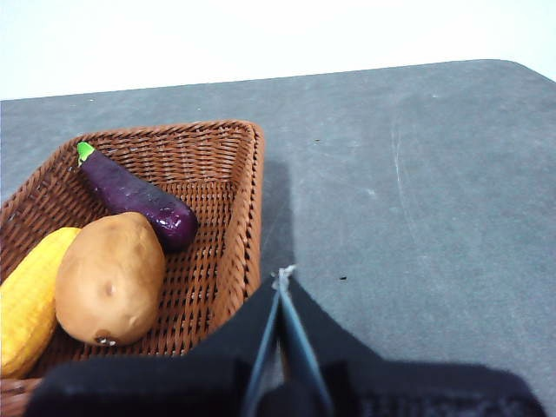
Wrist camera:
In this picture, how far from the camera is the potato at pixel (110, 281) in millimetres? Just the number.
219
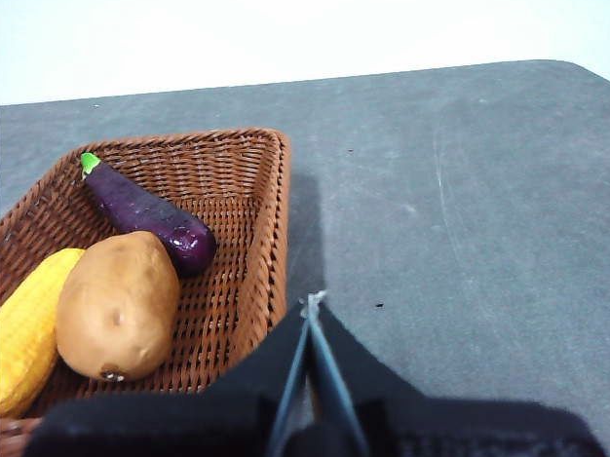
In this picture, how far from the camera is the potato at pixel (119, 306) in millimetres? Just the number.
222
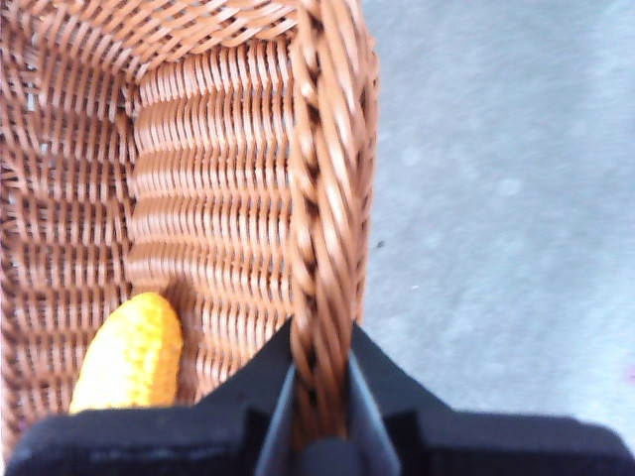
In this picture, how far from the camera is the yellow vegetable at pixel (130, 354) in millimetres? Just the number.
179
